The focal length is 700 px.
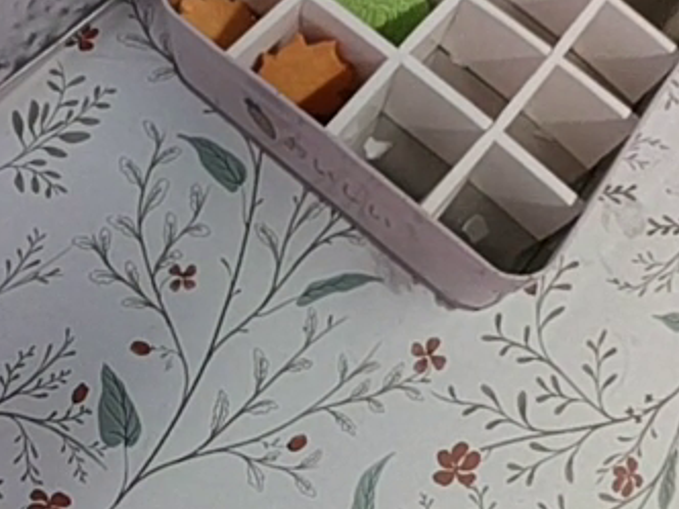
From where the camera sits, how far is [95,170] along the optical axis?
281 mm

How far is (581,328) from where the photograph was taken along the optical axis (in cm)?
28.7

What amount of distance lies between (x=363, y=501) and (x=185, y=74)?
19.0 cm

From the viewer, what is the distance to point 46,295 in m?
0.27

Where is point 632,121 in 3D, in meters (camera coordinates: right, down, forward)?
(0.117, -0.052, 0.258)

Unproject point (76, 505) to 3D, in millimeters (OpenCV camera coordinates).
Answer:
(-102, 100, 249)

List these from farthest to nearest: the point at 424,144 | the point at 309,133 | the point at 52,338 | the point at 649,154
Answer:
the point at 649,154
the point at 424,144
the point at 52,338
the point at 309,133

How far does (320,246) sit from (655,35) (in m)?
0.17

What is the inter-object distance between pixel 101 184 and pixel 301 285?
94 mm

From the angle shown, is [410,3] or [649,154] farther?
[649,154]

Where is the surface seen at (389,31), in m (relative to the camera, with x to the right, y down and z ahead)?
(0.021, -0.092, 0.279)

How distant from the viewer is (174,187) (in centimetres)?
28.3

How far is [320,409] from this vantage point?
0.880ft

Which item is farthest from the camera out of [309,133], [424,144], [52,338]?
[424,144]

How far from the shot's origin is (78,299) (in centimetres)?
26.8

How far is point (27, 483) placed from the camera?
249mm

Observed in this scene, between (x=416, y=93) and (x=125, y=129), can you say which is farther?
(x=125, y=129)

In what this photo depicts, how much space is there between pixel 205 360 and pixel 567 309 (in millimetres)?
152

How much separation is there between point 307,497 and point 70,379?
0.10 meters

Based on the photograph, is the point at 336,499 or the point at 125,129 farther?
the point at 125,129

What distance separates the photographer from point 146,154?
285 mm

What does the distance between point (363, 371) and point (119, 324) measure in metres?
0.10

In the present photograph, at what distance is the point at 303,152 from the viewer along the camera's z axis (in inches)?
10.26
